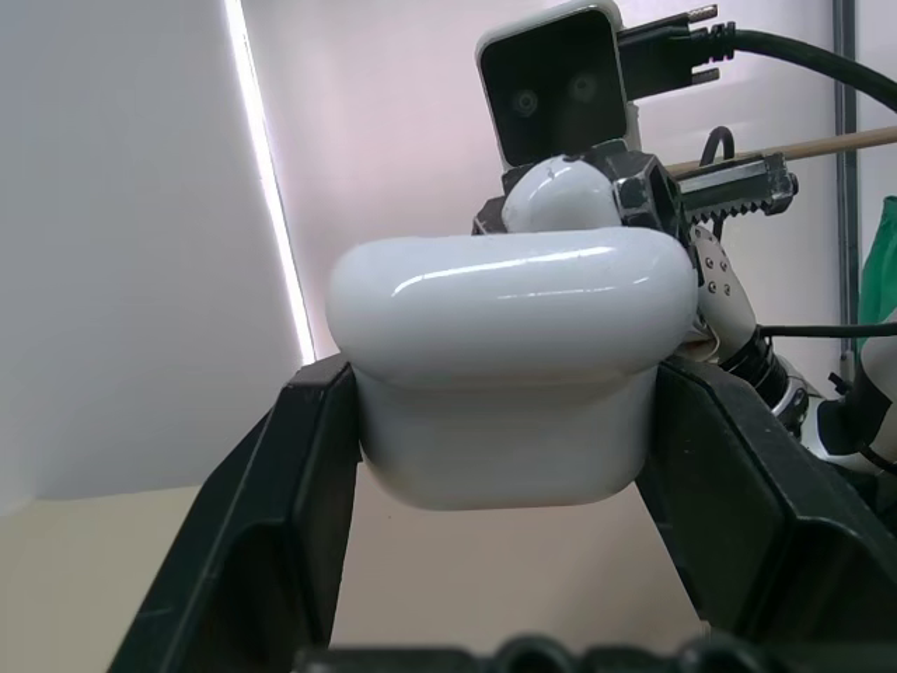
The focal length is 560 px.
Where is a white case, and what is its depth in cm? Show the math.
Position in the image: (512, 359)
Opposite edges: (357, 378), (659, 362)
Size in the image = sqrt((659 - 357)^2 + (378 - 362)^2) = 302 px
True size ≈ 4.5 cm
Distance = focal length * true size / size in the image = 560 * 4.5 / 302 = 8.3 cm
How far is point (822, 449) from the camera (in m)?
0.303
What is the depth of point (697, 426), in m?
0.077
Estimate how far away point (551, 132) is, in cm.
18.3
